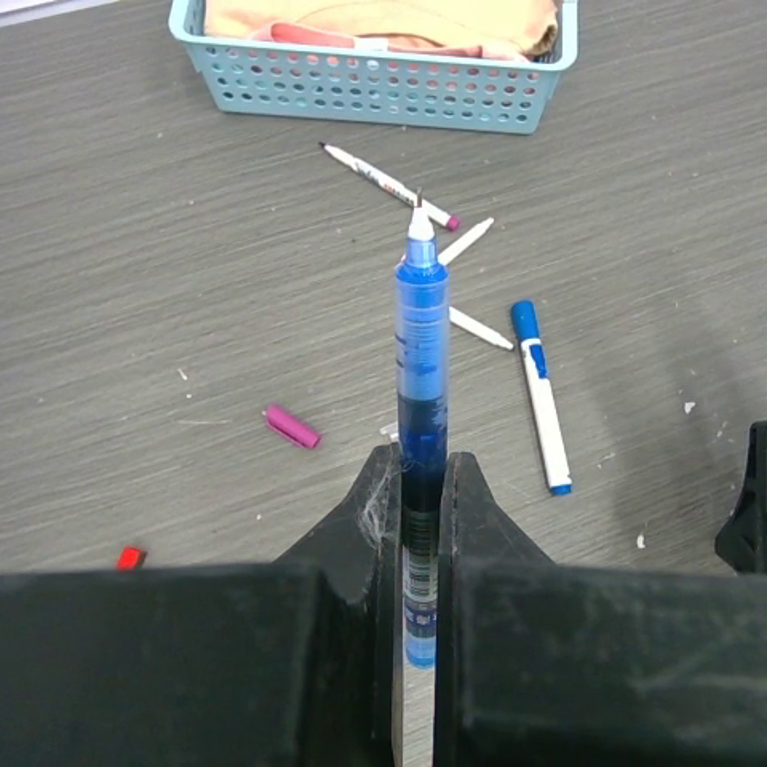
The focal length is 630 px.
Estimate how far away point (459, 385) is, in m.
0.456
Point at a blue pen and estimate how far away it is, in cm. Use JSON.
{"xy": [421, 278], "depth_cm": 10.2}
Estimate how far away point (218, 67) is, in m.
0.473
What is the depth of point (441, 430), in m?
0.122
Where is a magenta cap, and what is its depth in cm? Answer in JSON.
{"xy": [280, 419], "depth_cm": 43.4}
